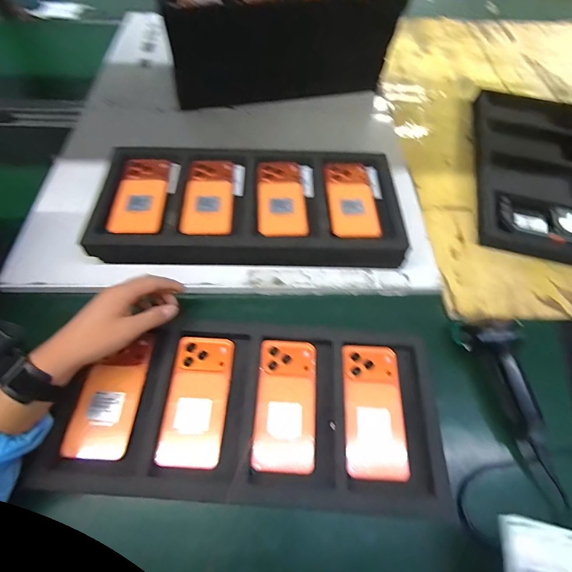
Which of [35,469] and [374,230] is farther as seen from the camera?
[374,230]

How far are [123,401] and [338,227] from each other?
390 millimetres

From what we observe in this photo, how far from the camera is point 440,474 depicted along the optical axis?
0.402m

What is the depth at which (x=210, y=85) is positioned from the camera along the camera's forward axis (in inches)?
27.69

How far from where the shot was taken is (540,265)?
0.574 meters

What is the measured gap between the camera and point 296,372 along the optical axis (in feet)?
1.500

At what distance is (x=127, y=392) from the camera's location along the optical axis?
43.9cm

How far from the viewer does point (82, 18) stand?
1044 millimetres

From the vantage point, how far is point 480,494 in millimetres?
409

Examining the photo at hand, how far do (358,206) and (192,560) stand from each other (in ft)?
1.693

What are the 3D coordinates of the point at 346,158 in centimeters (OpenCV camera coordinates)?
(10.9, -23.1, 60.3)

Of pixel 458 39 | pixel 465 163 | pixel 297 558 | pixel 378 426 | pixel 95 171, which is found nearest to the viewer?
pixel 297 558

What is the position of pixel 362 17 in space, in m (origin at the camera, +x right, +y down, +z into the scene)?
(0.158, -0.556, 0.686)

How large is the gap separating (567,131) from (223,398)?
2.940 feet

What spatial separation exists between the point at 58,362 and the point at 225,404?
0.198 metres

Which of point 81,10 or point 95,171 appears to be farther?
point 81,10

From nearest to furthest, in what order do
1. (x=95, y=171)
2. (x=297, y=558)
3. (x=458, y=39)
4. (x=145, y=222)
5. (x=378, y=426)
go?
(x=297, y=558) → (x=378, y=426) → (x=145, y=222) → (x=95, y=171) → (x=458, y=39)

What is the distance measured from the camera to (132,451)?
406mm

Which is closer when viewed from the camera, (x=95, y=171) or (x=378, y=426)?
(x=378, y=426)

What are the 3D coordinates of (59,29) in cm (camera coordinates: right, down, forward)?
(-79.4, -89.8, 116.3)

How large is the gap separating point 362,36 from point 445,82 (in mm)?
263

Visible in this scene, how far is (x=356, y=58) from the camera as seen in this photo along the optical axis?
75.3 cm

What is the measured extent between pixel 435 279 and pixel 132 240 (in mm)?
476
